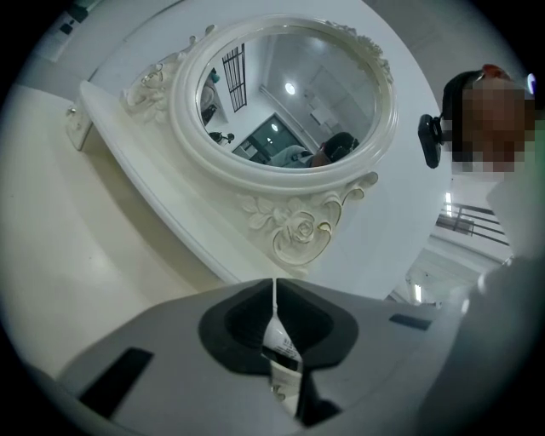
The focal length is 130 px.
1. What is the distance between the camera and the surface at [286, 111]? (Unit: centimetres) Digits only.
395.5
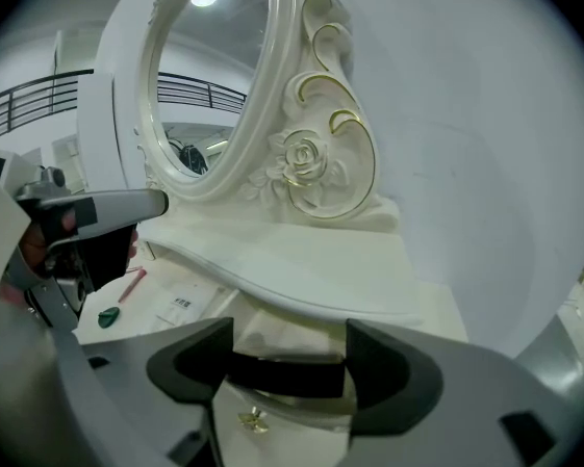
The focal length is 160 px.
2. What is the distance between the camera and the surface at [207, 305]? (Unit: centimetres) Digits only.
21.2
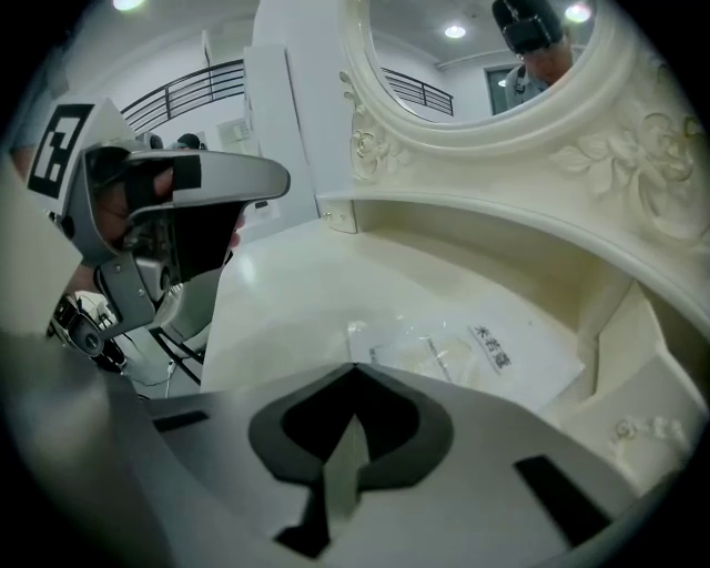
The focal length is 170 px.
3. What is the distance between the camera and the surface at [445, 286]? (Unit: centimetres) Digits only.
16.6
